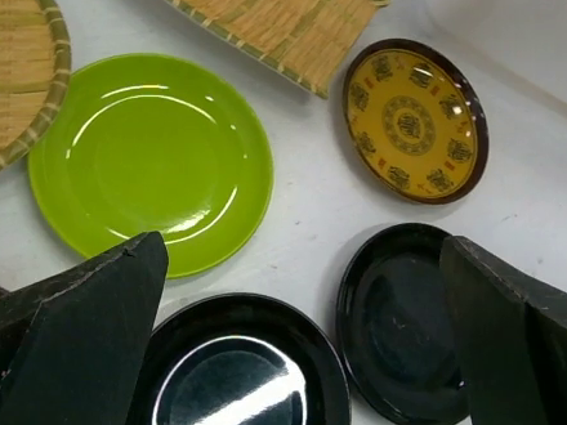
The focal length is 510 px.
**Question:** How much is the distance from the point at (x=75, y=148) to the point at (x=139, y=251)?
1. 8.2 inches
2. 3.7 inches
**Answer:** 1

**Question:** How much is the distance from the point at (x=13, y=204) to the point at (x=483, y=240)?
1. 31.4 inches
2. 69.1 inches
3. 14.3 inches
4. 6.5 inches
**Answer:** 3

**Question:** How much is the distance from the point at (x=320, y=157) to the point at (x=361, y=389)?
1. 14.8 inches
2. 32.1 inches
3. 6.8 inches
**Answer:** 3

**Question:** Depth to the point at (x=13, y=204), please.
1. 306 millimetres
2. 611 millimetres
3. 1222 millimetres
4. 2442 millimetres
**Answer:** 1

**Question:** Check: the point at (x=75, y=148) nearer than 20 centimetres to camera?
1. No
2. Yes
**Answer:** 1

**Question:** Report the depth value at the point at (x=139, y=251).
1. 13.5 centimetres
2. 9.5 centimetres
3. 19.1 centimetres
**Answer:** 1

